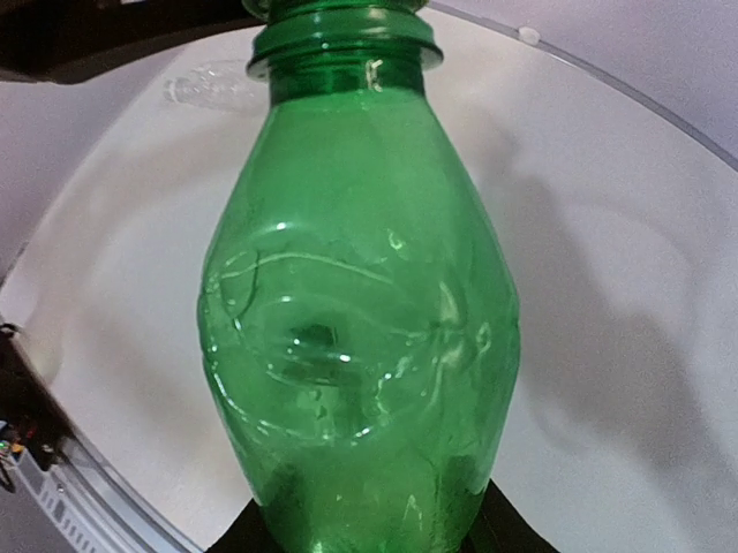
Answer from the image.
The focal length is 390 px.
> Please determine how far apart point (108, 128) and point (315, 174) are. Use centimeters.
57.4 centimetres
> Need depth of point (453, 437) from the camera. Use centimeters.
4.7 centimetres
> Which is at less depth: point (201, 240) or point (315, 174)?
Point (315, 174)
> How much distance lies between point (655, 469) and point (453, 437), point to point? Use centimeters.
38.5 centimetres
> Would you say point (108, 128) or point (655, 469) is farther from the camera?
Point (108, 128)
